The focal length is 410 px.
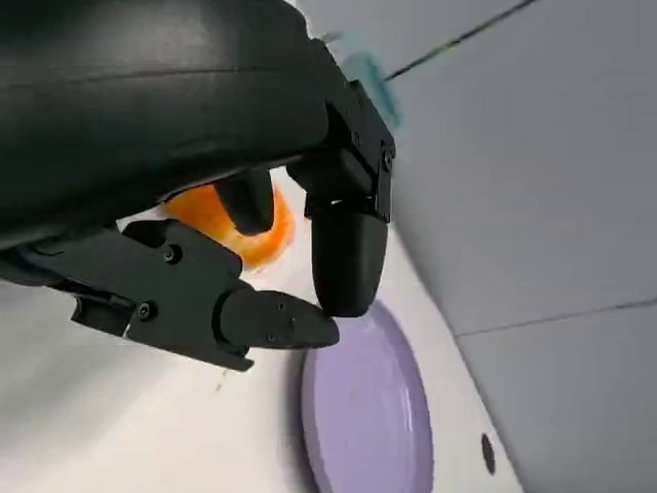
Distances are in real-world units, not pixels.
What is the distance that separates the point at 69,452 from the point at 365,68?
308mm

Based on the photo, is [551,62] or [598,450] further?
[598,450]

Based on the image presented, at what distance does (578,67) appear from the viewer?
15.56 inches

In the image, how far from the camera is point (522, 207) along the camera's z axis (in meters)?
0.479

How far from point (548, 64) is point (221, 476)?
0.457 meters

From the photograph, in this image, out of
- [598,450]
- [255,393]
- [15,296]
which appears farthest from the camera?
[598,450]

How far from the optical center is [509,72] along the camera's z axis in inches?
16.69

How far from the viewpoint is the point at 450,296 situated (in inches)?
22.10

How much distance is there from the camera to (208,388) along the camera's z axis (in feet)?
0.722

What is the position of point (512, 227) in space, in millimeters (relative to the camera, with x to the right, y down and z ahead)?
(219, -25, 494)

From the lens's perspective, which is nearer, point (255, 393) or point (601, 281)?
point (255, 393)

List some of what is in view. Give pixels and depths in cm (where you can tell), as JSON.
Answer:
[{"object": "plate", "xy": [370, 412], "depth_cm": 33.0}, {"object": "bread", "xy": [224, 219]}]

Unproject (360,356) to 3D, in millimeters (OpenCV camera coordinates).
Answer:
(23, 94, 347)

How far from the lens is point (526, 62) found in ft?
1.355

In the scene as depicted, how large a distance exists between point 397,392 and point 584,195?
29.7 centimetres

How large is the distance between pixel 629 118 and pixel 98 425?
0.495m

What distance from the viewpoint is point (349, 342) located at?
0.337 m

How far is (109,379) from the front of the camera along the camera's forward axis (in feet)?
0.587
